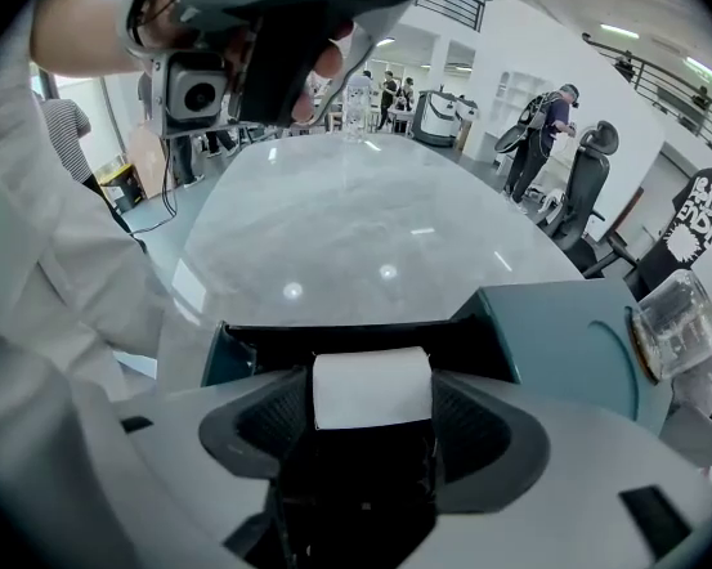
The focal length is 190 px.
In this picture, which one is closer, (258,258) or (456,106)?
(258,258)

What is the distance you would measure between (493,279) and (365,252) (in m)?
0.182

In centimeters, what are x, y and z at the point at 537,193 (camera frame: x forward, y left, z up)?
(230.8, -304.6, 150.2)

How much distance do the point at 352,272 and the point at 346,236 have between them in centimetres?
6.7

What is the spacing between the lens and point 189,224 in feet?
5.516

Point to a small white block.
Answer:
(370, 388)

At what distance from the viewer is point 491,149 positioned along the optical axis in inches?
110.64

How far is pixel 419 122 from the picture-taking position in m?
2.941

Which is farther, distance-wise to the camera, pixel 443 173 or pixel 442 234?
pixel 443 173

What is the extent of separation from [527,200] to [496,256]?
11.538 feet

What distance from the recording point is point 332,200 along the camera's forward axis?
328 mm

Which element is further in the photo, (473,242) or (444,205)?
(444,205)

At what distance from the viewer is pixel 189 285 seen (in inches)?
8.19

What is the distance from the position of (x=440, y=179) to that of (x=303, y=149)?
0.412 metres

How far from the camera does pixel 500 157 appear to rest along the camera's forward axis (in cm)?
285.7

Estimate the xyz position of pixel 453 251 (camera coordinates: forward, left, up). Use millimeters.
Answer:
(261, -143, 47)

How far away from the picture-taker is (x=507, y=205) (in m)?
0.374

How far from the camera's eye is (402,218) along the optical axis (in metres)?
0.303
